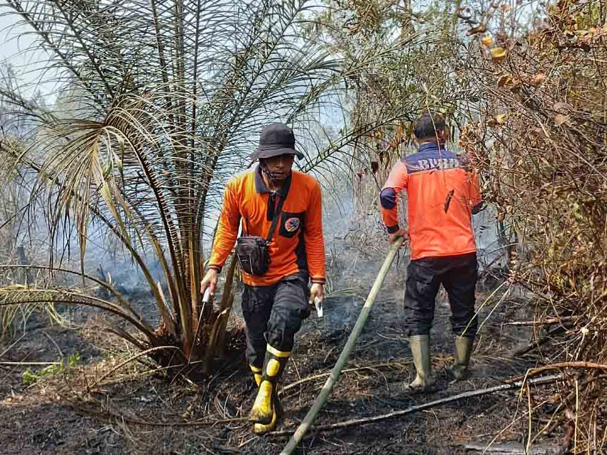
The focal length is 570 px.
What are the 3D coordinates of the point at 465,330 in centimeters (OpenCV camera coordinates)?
(105, 67, 367)

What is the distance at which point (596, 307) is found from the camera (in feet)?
8.24

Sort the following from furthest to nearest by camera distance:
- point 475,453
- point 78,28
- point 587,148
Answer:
point 78,28 → point 475,453 → point 587,148

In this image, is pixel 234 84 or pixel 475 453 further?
pixel 234 84

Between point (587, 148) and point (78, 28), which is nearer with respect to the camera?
point (587, 148)

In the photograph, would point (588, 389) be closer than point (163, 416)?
Yes

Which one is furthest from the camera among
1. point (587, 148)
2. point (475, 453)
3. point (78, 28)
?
point (78, 28)

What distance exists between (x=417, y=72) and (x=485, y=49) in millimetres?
1413

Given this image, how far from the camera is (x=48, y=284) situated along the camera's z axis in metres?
4.19

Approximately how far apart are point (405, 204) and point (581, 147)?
360cm

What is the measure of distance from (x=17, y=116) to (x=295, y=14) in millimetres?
2294

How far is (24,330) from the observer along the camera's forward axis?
18.6 ft

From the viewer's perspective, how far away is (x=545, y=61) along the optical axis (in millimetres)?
2506

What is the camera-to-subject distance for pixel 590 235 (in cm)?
252

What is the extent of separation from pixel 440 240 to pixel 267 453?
6.14 feet

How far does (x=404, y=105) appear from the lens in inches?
171

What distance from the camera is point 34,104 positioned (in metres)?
4.48

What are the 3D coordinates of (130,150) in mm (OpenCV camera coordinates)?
(-977, -434, 3197)

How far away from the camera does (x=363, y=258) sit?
7540mm

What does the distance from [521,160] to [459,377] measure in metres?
2.16

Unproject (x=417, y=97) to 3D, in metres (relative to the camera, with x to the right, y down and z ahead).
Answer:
(0.86, -0.99, 4.30)

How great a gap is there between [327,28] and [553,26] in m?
3.20

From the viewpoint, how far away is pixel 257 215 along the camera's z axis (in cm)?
356
